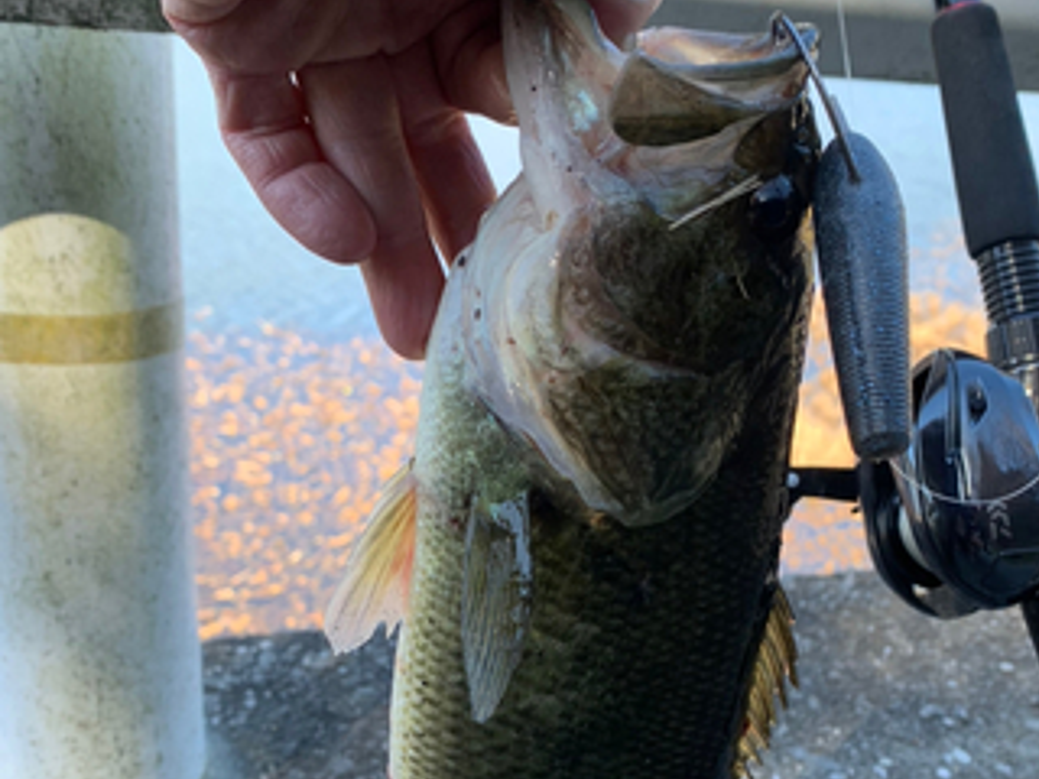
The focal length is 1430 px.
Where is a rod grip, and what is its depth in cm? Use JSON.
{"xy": [985, 131], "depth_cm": 37.4}
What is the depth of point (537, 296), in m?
0.287
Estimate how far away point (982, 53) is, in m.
0.377
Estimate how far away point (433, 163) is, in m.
0.378
